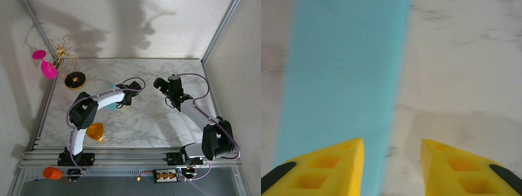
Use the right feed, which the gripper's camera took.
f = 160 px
- Which has the lower depth value, the surface at 459,16 or the teal-cyan paper at 342,82?
- The surface at 459,16
- What distance separates the surface at 281,46 from the camera? (Unit: centimeters)
- 15.8 cm
- How far away from the viewer does the surface at 382,127 sit? (Unit: centimeters)
- 13.2 cm
- Is the surface at 320,34 less than 10 cm from the camera? (Y/N)
- N
- Which is further into the scene, the surface at 478,112 or the surface at 359,55?
- The surface at 359,55
- What depth does the camera see the surface at 366,54 at? (Unit: centimeters)
- 13.1 cm
